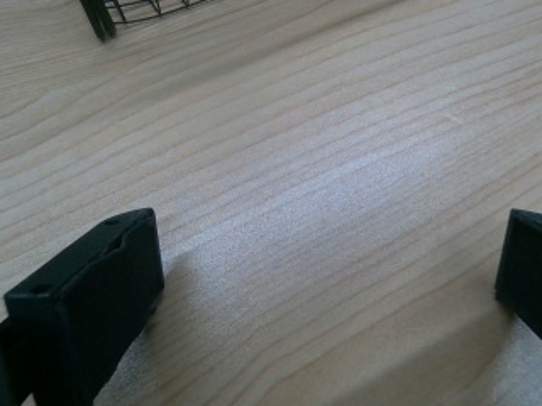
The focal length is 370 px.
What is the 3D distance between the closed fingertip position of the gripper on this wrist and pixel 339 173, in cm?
1.8

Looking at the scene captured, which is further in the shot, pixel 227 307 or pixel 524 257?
pixel 227 307

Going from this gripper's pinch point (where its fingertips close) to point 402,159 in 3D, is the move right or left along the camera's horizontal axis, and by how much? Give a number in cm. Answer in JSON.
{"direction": "right", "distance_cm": 2.6}

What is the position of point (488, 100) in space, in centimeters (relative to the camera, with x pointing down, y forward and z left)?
(-3.7, 12.6, -7.7)

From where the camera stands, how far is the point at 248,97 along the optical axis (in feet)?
0.429

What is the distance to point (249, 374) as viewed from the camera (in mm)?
90

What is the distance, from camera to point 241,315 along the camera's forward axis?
0.317ft

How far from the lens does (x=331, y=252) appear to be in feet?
0.339

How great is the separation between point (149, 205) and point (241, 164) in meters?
0.030

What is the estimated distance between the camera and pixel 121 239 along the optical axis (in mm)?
74

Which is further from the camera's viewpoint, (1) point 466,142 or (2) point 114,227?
(1) point 466,142

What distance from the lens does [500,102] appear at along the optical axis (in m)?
0.125

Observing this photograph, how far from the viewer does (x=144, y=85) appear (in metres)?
0.135

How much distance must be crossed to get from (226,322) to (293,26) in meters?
0.116

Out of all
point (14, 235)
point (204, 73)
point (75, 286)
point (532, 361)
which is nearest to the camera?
point (75, 286)

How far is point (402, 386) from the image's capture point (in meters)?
0.087

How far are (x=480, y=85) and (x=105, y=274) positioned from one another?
0.442 feet

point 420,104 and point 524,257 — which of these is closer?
point 524,257

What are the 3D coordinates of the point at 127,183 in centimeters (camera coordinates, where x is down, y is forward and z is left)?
(-0.6, 11.7, 4.4)

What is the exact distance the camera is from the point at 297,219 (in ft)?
0.356

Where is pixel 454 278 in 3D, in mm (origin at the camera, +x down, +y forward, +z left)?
(21, 98, -51)

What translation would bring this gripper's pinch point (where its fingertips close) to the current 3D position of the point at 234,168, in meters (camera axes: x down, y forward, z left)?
(-0.019, 0.005, 0.027)

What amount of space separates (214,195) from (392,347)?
66mm

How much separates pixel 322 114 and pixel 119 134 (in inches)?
2.71

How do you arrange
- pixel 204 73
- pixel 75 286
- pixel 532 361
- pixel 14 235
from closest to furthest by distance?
pixel 75 286 → pixel 532 361 → pixel 14 235 → pixel 204 73

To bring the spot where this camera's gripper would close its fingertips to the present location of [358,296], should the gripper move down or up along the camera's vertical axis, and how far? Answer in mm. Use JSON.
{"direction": "down", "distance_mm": 18}

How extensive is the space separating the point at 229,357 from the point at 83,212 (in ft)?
0.202
